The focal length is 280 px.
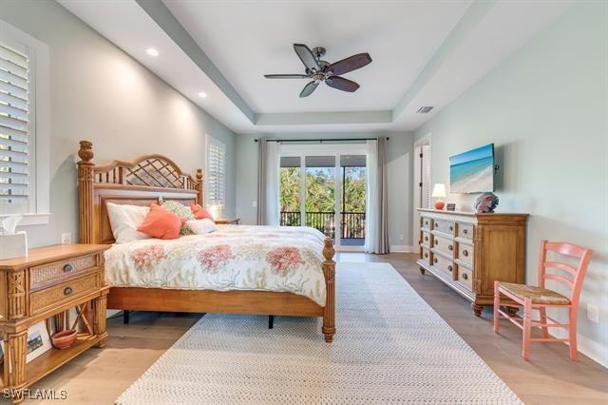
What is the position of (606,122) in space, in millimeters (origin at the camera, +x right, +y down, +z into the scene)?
(2225, -590, 2043)

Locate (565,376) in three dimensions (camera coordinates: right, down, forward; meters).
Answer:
(1.82, 1.21, 1.93)

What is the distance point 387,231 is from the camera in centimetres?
626

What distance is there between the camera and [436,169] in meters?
5.20

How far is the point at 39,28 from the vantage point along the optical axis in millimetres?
2178

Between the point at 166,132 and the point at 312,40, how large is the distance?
2.34 meters

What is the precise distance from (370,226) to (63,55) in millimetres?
5641

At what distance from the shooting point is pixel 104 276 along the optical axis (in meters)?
2.27

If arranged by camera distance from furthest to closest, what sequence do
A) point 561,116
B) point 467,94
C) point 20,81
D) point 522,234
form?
point 467,94, point 522,234, point 561,116, point 20,81

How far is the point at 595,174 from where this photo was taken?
7.01ft

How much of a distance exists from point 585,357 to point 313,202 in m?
5.10

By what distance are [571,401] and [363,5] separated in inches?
134

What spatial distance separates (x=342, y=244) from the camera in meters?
6.71

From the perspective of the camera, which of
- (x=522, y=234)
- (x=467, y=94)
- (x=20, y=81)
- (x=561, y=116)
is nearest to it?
(x=20, y=81)

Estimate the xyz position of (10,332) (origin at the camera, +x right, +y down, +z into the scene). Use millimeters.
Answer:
(-1678, 743, 1591)

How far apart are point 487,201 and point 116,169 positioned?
4.12 m

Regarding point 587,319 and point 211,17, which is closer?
point 587,319

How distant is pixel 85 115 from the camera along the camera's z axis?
2607 millimetres

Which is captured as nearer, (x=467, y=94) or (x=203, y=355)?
(x=203, y=355)

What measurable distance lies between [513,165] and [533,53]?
3.68 ft

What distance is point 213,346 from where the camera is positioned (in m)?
2.30

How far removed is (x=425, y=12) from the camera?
8.94ft

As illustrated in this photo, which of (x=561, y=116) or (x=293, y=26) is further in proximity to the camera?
(x=293, y=26)
